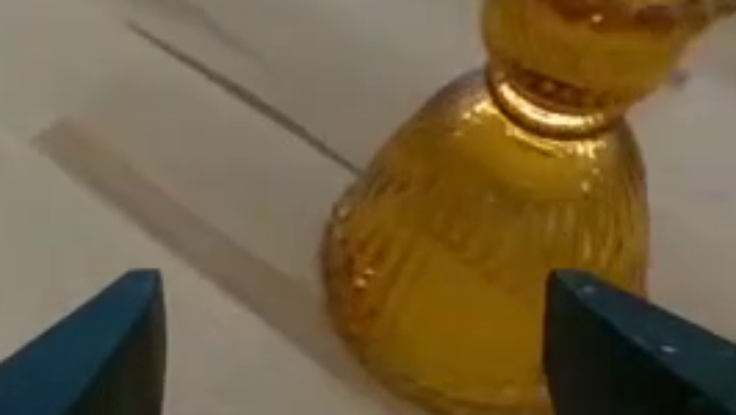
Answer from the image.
Query: Tell me the distance between the camera and the surface at x=684, y=253. Measure in mm.
Result: 213 millimetres
Query: distance from camera to the surface at x=693, y=95 (mm)?
Result: 244 millimetres
Query: which is deeper the surface at x=145, y=300 or the surface at x=372, y=106
Result: the surface at x=372, y=106
